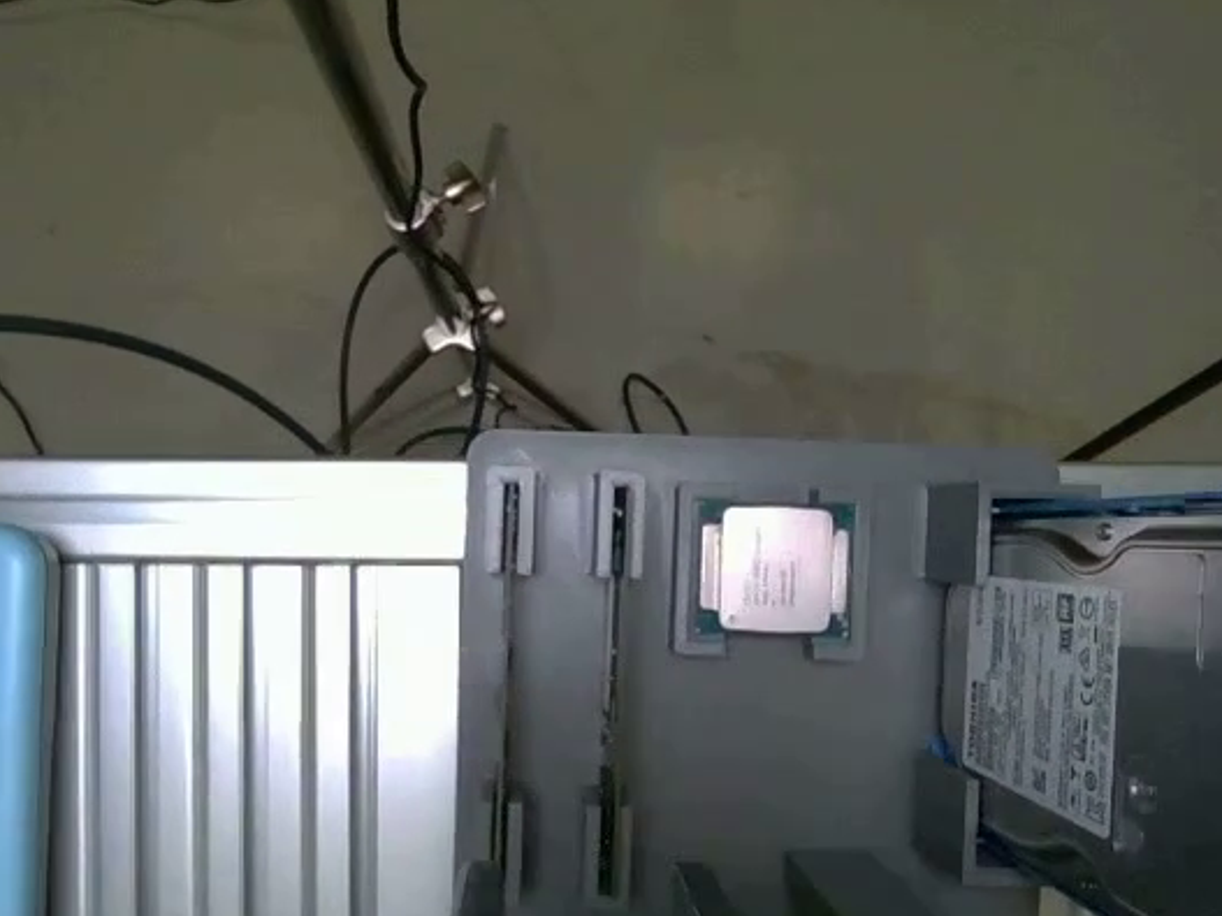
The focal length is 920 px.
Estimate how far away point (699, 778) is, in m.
0.321
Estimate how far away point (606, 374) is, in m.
1.178
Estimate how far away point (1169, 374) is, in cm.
116.6
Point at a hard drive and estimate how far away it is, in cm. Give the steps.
Location: (1102, 657)
Endpoints: (1101, 518), (1101, 914)
Span in the image = 914 - 518 = 396 px
Real span ≈ 10.1 cm
Depth = focal length · real span / span in the image = 920 · 10.1 / 396 = 23.5 cm
